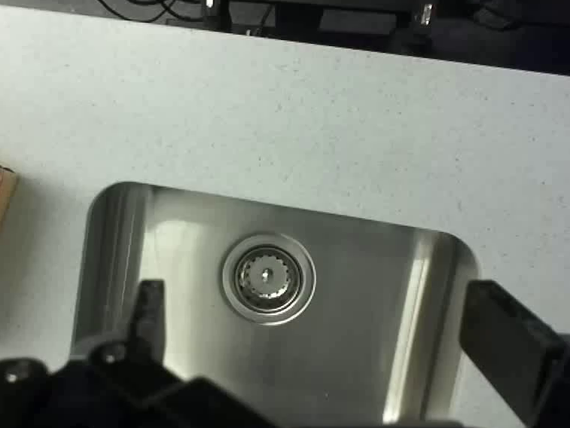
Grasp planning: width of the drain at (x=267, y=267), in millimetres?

115 mm

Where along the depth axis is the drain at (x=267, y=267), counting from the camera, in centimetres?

71.4 cm

